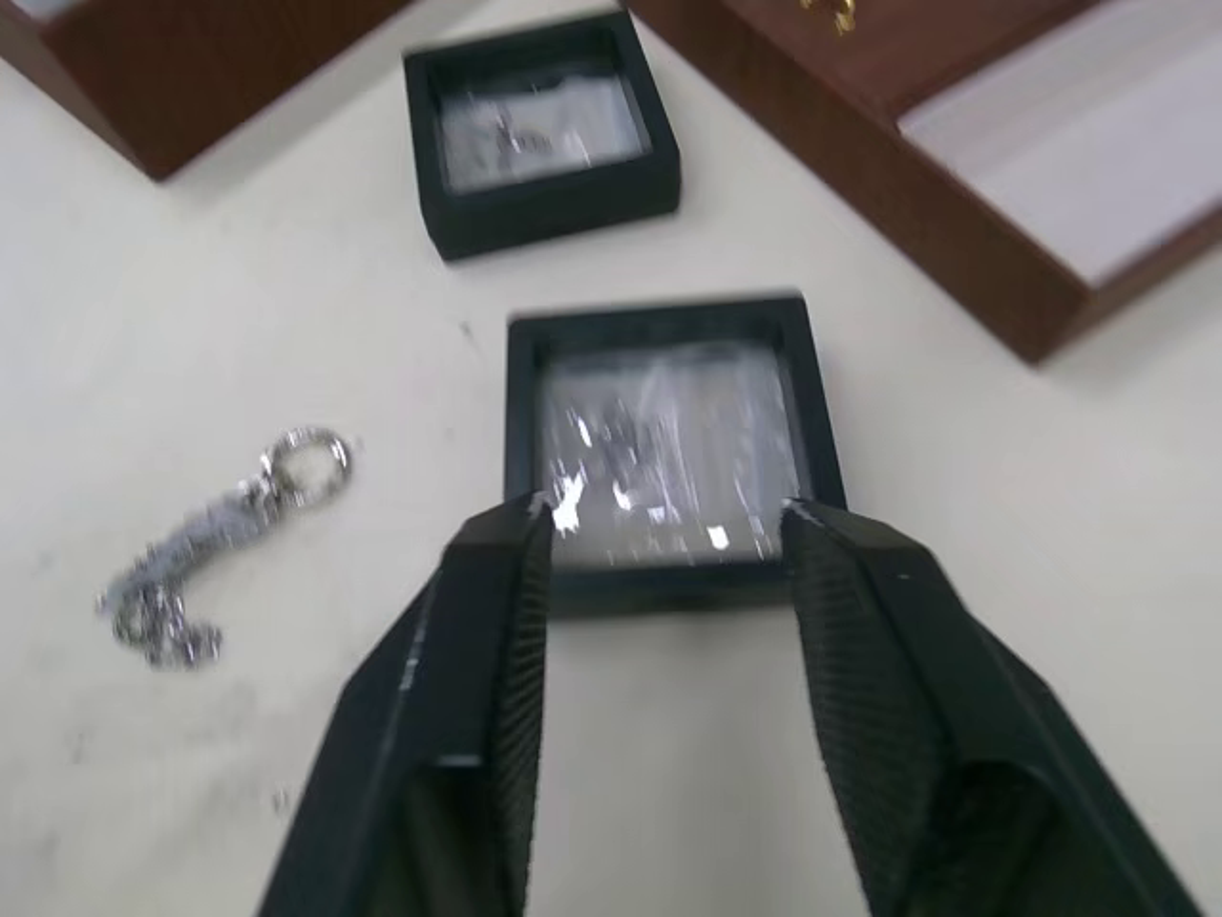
narrower than 1.1 inches, the box at column 669, row 425? no
What's the range from the camera to the box at column 669, row 425? (Unit: inches) Round it. Tell me briefly. Depth: 7 inches.
